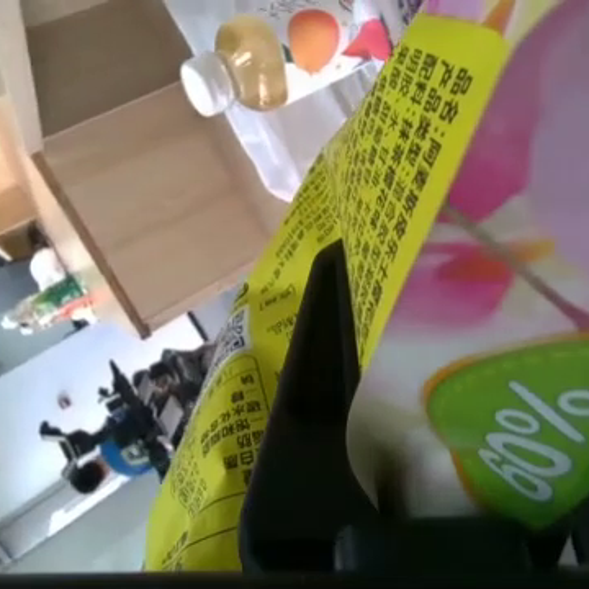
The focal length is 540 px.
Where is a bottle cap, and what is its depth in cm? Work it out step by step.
Location: (208, 82)
Edges: (194, 56), (221, 110)
Size in the image = √((221 - 194)² + (110 - 56)²) = 60 px
True size ≈ 3.9 cm
Depth = focal length × true size / size in the image = 540 × 3.9 / 60 = 35.1 cm
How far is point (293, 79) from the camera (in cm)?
37.8
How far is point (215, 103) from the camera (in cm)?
36.7
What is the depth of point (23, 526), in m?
4.30
